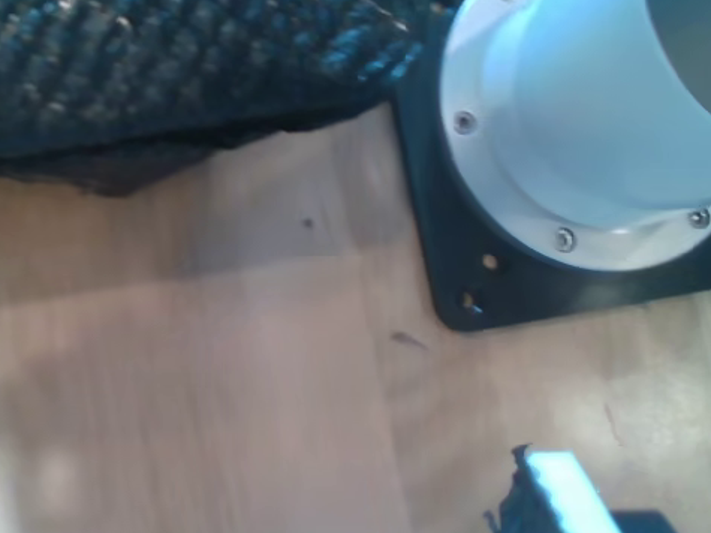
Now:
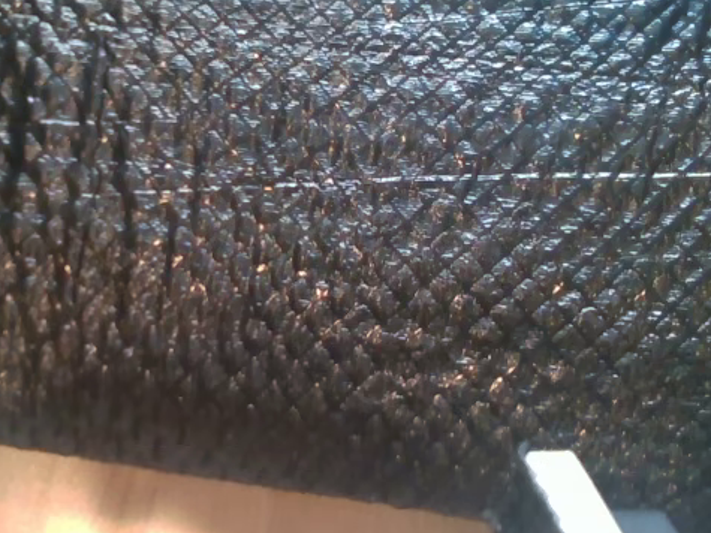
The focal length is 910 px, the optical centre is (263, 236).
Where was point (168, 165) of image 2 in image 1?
out of view
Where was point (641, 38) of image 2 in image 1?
out of view
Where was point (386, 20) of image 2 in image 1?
out of view
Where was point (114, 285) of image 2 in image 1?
out of view
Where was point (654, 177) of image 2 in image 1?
out of view
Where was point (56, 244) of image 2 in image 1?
out of view
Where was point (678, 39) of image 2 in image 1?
out of view
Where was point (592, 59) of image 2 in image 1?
out of view
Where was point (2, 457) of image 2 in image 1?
out of view
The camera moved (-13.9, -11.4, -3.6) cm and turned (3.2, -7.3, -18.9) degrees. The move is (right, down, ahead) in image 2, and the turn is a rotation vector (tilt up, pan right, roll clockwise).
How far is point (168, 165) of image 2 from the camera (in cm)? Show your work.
Match in image 1: out of view, so can't triangulate
Depth ~ 27.4 cm
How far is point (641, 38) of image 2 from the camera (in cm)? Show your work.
Match in image 1: out of view, so can't triangulate
Depth ~ 29.6 cm
